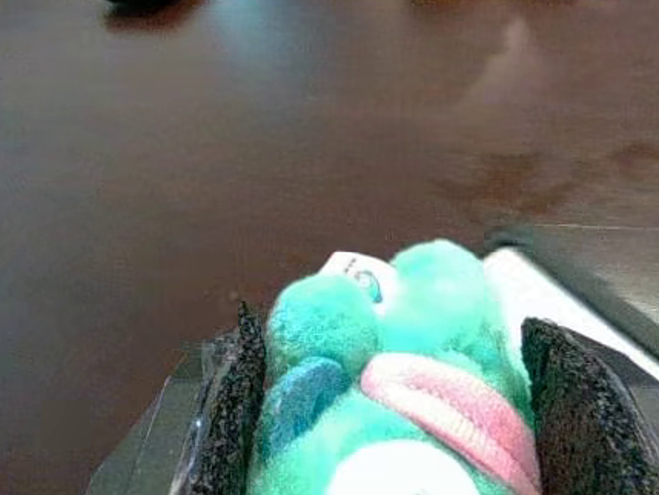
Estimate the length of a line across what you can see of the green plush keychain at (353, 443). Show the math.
Real span ≈ 4.3 cm
Edges: (257, 443), (532, 443)
Apparent span = 532 − 257 = 275 px
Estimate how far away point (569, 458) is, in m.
0.088
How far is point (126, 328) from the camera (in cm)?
18.7
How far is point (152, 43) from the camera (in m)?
0.343
